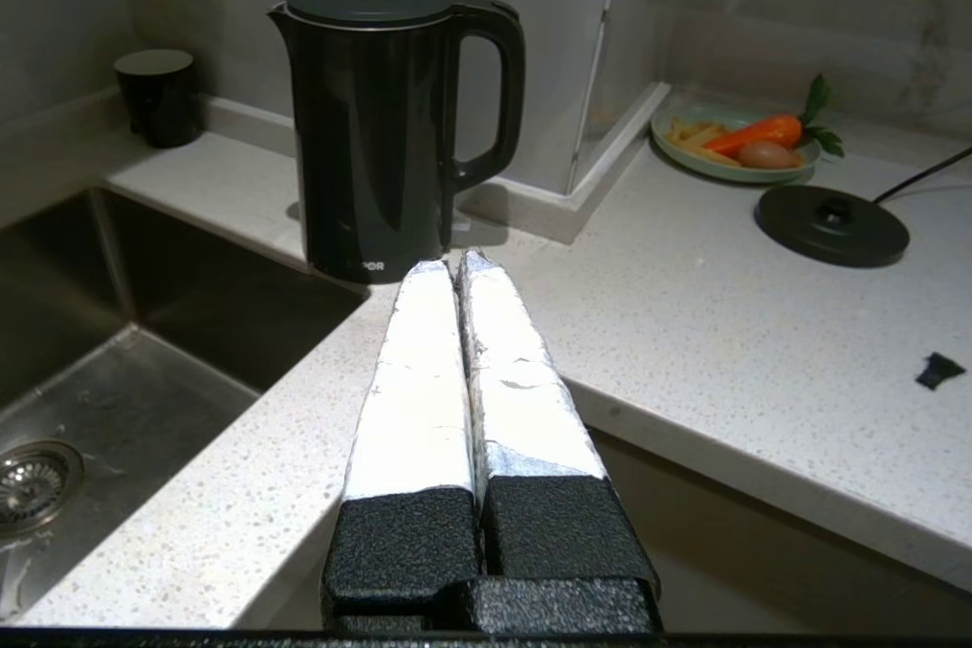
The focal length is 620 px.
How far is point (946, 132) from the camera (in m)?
0.727
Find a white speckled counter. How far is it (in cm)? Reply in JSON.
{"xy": [702, 343], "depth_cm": 51.0}
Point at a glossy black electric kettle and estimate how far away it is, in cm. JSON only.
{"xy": [383, 126], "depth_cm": 46.2}
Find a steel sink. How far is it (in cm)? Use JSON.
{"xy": [13, 380], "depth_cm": 69.6}
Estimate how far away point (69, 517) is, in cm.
61.9
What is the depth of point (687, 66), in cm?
81.7
